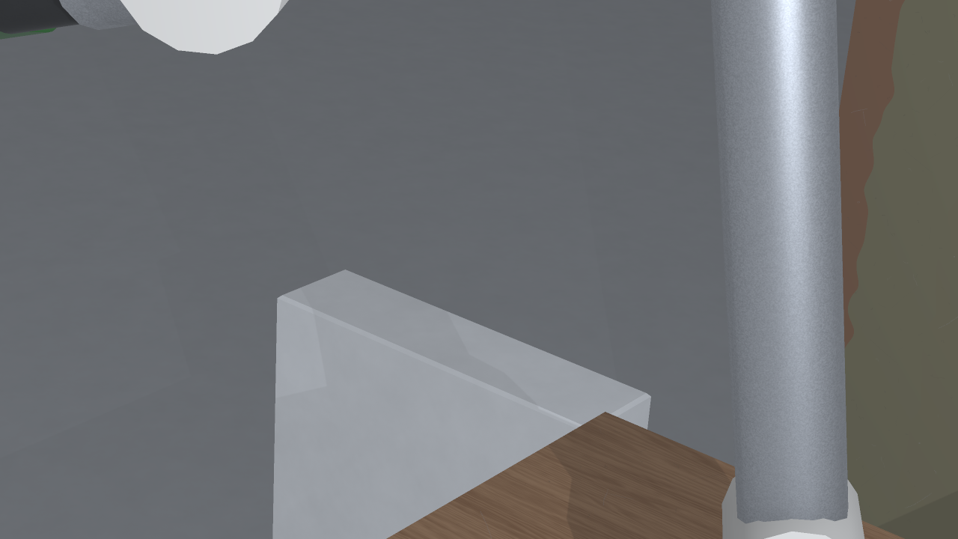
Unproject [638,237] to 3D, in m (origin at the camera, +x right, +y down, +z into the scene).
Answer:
(0.313, -0.062, 3.493)

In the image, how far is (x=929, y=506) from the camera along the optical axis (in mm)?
1473

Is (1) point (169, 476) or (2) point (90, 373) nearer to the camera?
(1) point (169, 476)

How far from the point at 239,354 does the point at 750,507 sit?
6.944 ft

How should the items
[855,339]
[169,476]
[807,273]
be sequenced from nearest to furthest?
[807,273] → [855,339] → [169,476]

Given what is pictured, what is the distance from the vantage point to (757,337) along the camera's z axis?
83.4cm

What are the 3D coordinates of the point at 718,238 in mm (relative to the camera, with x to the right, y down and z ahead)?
(472, -61, 3515)

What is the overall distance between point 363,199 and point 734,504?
2.712 m

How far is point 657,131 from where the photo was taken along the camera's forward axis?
160.69 inches

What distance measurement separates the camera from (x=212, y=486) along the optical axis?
2.546 m

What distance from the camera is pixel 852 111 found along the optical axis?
1415mm

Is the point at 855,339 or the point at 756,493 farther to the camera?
the point at 855,339

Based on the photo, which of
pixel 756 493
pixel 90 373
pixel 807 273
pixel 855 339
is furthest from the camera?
pixel 90 373

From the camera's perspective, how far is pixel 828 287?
825 millimetres

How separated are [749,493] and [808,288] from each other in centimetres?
11.7

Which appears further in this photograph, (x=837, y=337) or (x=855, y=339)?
(x=855, y=339)

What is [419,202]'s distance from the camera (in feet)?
11.778

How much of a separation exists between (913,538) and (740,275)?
2.427 feet

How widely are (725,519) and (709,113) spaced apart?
3.368 m

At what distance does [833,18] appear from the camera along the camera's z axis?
783mm

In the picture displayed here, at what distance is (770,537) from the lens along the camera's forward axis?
0.859 m

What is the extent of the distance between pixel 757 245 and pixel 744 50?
0.092 m

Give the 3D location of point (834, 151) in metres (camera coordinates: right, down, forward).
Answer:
(0.161, -0.053, 0.806)
